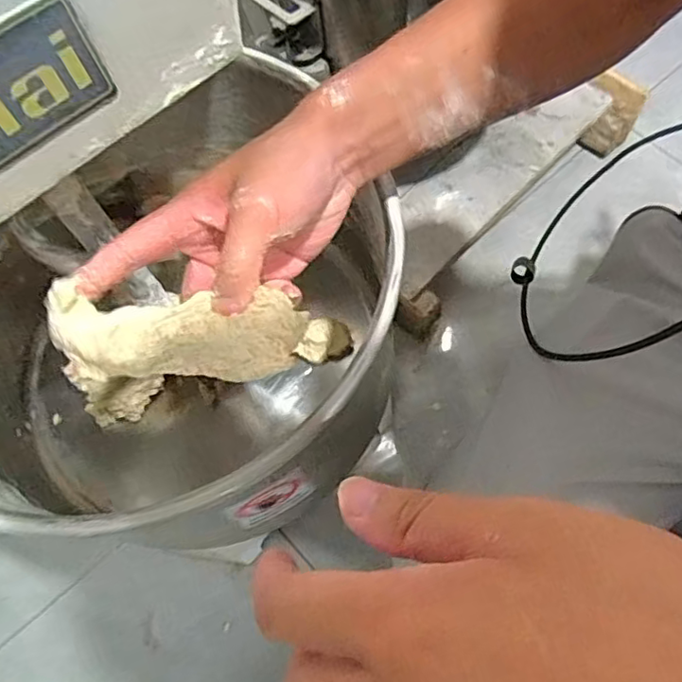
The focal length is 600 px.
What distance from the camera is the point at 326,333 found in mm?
601

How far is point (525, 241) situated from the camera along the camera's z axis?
2.899 ft

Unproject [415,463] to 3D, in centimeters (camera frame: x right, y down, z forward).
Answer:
(9.8, 16.0, 76.1)

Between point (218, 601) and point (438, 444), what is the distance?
330 millimetres

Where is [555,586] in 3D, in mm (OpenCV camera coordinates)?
(47, 53, 121)

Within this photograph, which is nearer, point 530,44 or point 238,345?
point 238,345

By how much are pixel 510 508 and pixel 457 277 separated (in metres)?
0.74

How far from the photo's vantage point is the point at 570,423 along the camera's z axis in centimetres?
43.0

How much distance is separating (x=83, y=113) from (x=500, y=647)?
1.044 ft

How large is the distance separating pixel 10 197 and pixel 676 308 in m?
0.42

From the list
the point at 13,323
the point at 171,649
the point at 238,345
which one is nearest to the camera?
the point at 238,345

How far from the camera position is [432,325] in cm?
83.4

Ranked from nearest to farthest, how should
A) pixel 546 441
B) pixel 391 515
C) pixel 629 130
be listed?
pixel 391 515, pixel 546 441, pixel 629 130

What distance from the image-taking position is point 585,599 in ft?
0.38

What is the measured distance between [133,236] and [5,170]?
0.06 m

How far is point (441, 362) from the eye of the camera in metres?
0.83

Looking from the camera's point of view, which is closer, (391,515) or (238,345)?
(391,515)

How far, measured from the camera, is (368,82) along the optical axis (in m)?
0.35

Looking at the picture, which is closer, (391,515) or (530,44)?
(391,515)

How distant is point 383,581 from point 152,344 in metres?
0.21

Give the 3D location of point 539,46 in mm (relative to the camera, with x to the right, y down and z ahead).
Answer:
(118, -171, 356)

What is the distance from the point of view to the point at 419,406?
0.81 m

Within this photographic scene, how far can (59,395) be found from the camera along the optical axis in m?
0.63
